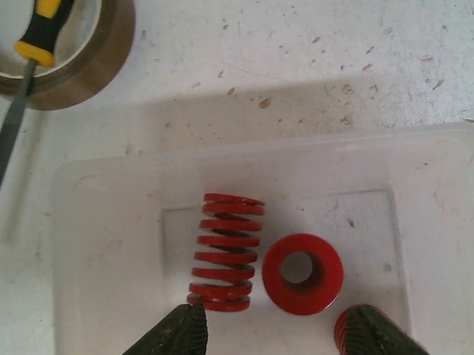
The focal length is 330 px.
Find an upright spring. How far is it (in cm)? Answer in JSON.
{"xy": [303, 298], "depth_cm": 11.8}
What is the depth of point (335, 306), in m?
0.168
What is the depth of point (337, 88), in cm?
17.9
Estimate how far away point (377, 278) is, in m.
0.169
